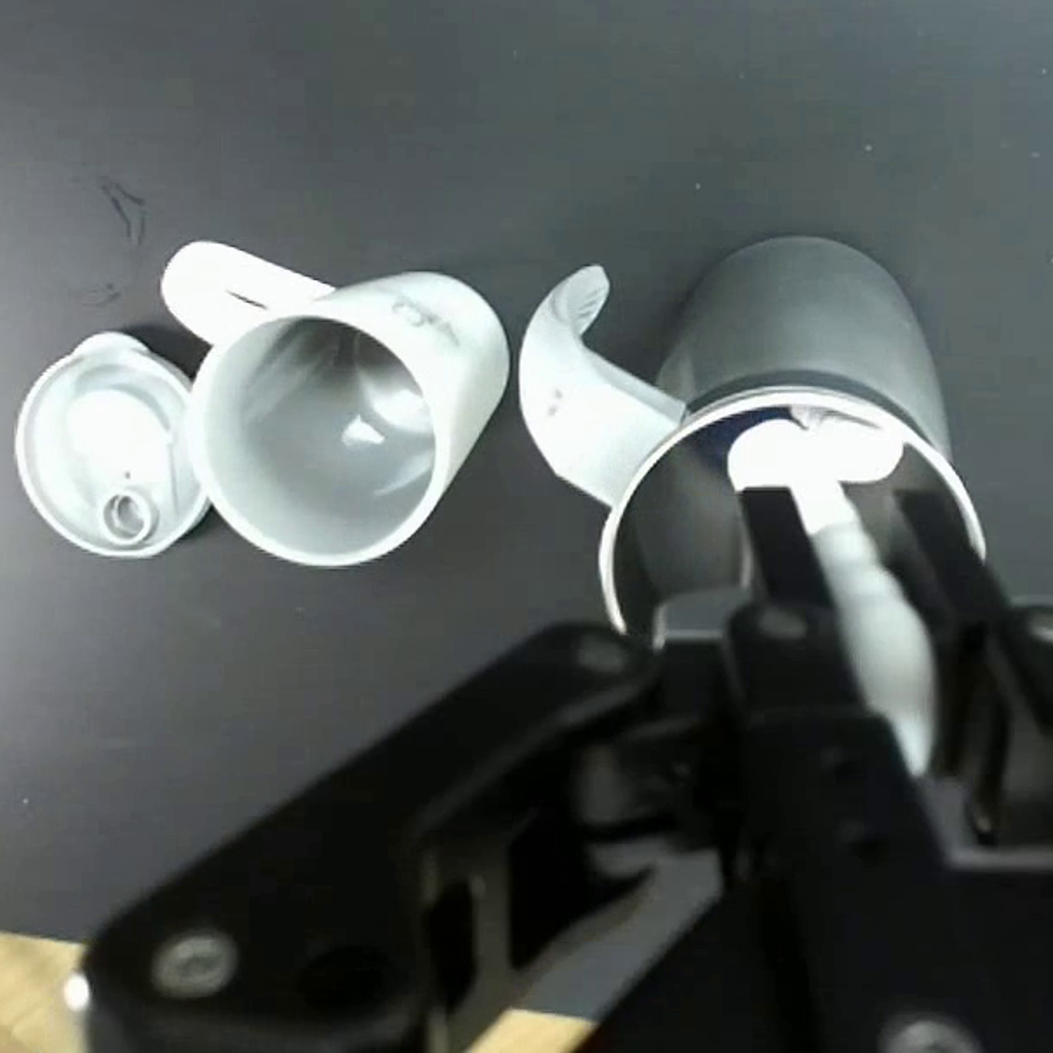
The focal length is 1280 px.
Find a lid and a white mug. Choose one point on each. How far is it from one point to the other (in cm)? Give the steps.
Lid: at (103, 467), depth ≈ 54.2 cm
White mug: at (352, 376), depth ≈ 51.4 cm
Offset across the image ≈ 11.7 cm
Depth offset = 54.2 - 51.4 = 2.8 cm
Straight-line distance = √(offset across the image² + depth offset²) = √(11.7² + 2.8²) = 12.0 cm
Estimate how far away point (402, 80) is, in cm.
49.5
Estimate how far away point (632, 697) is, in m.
0.116
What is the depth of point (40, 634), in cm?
58.5
